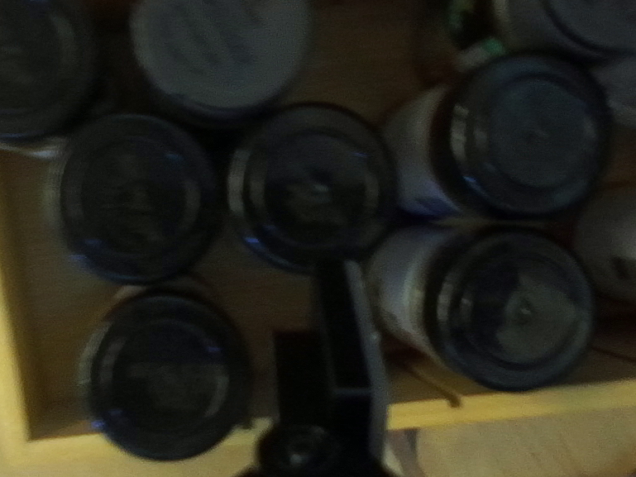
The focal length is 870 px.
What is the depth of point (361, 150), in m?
0.22
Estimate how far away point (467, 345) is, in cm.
23.0
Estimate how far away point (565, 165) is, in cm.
22.7
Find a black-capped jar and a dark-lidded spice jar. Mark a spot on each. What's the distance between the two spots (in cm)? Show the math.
Black-capped jar: pixel (500, 135), depth ≈ 22.5 cm
Dark-lidded spice jar: pixel (313, 166), depth ≈ 21.9 cm
Offset across the image ≈ 5.0 cm
Depth offset = 22.5 - 21.9 = 0.6 cm
Distance = √(offset across the image² + depth offset²) = √(5.0² + 0.6²) = 5.0 cm
